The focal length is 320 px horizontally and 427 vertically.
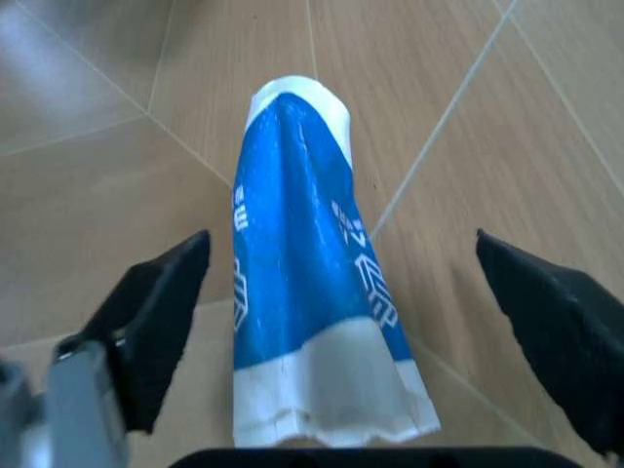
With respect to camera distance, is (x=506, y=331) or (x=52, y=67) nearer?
(x=506, y=331)

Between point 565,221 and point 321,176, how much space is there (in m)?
0.132

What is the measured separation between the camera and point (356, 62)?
0.242m

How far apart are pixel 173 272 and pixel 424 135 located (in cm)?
16.8

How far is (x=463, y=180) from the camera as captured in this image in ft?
0.599

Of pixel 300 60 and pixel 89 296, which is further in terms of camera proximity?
pixel 300 60

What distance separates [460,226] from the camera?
17.2 centimetres

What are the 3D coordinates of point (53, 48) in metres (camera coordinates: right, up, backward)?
(-0.289, 0.161, -0.356)

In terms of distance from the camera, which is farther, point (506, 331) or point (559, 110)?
point (559, 110)

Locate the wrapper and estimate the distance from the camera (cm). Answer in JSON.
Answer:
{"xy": [307, 274], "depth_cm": 11.6}

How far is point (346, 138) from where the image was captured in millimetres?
162

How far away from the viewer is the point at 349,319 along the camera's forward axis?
100 mm

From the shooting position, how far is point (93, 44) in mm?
340

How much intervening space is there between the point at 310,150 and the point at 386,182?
75 millimetres

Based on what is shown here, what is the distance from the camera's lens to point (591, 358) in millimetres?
72

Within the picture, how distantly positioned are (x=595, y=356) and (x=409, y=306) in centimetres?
9.0

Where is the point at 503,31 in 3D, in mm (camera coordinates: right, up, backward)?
(141, 111, -225)

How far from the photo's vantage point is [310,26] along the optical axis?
273mm
